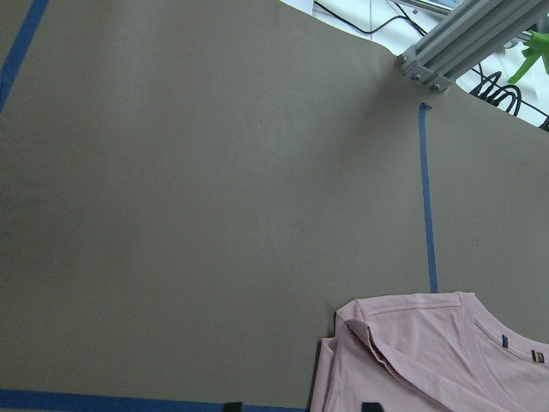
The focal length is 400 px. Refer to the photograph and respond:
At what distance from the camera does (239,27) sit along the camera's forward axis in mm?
396

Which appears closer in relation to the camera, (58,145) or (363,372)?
(58,145)

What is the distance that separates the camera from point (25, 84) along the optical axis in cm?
28.7

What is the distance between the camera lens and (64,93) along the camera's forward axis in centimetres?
29.7

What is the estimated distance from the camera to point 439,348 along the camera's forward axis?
0.37 meters

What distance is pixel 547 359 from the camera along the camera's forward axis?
435 millimetres

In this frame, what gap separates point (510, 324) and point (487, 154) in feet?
0.71

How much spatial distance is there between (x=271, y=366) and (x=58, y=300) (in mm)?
154

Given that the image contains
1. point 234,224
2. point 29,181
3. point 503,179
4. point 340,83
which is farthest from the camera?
point 503,179

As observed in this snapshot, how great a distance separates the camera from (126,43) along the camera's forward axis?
1.096 ft

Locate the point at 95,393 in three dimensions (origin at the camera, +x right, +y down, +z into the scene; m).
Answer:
(-0.111, 0.114, 0.245)

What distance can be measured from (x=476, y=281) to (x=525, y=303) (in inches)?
3.06

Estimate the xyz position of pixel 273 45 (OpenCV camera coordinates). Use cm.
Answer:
(-0.2, -16.7, 40.9)

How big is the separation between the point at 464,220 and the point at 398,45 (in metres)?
0.37

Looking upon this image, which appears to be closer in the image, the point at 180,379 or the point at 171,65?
the point at 180,379

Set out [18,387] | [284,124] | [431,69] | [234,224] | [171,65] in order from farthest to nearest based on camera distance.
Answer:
[431,69] → [284,124] → [171,65] → [234,224] → [18,387]

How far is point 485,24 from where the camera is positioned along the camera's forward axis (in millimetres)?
402

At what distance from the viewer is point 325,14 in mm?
626

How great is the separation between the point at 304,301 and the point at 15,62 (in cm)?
28.5

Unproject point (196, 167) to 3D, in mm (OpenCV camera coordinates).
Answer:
(-65, -33, 326)

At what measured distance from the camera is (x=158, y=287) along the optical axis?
11.11 inches

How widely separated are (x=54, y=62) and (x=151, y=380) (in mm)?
243

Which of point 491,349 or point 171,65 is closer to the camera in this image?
point 171,65
